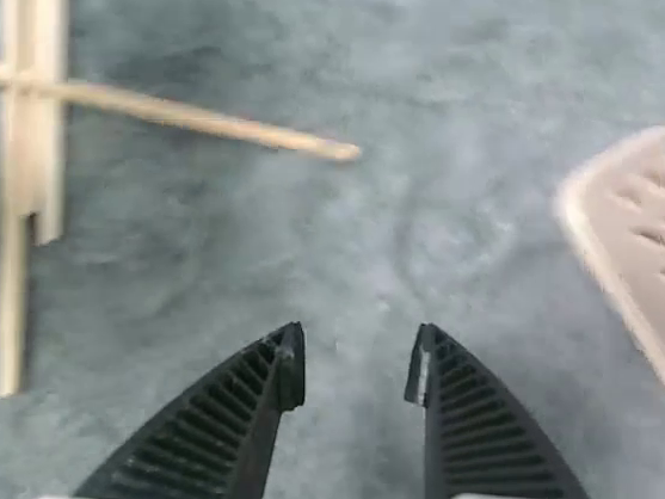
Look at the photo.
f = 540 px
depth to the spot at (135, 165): 7.5 inches
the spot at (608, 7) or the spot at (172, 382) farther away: the spot at (608, 7)
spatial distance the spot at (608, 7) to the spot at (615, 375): 5.9 inches
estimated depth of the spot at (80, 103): 7.6 inches
